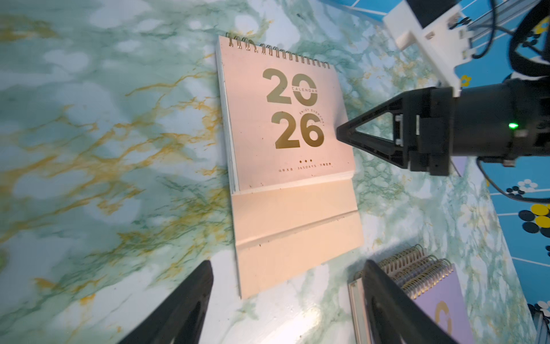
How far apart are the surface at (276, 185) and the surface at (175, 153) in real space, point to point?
~89mm
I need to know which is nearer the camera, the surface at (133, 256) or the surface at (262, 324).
the surface at (133, 256)
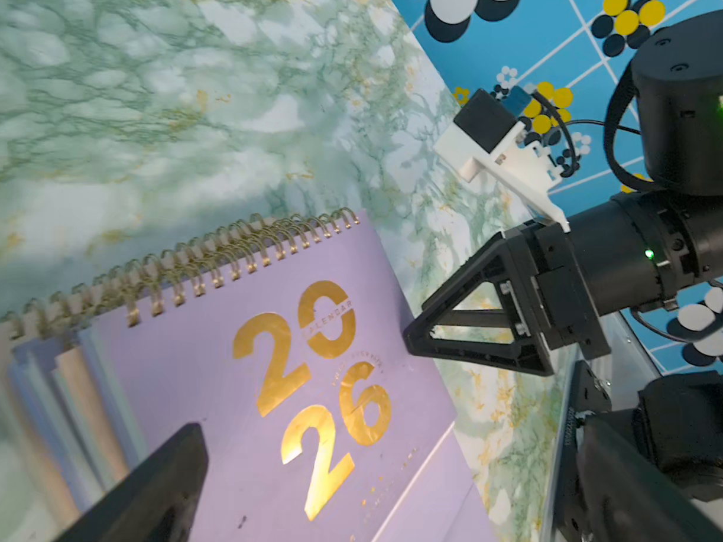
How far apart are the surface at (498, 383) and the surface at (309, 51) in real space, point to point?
~361mm
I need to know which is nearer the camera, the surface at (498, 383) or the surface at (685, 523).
the surface at (685, 523)
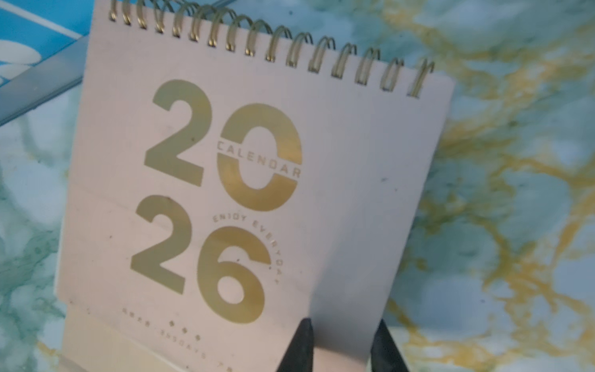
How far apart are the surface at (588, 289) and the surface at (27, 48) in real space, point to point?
~289mm
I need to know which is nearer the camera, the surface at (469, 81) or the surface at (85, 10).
the surface at (469, 81)
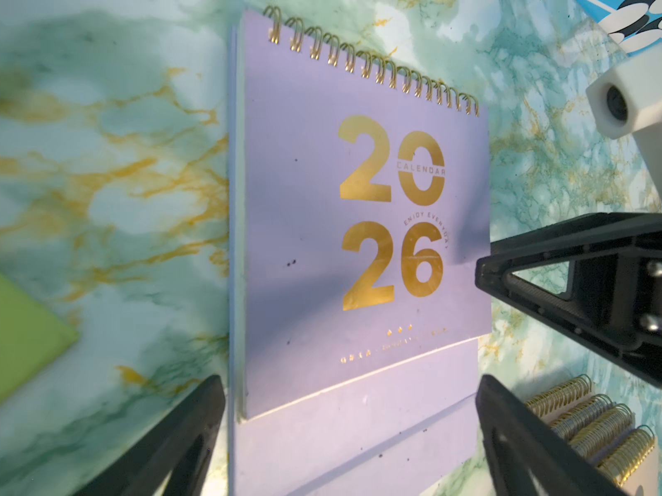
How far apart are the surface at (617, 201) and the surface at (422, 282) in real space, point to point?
~402mm
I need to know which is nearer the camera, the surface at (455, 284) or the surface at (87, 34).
the surface at (87, 34)
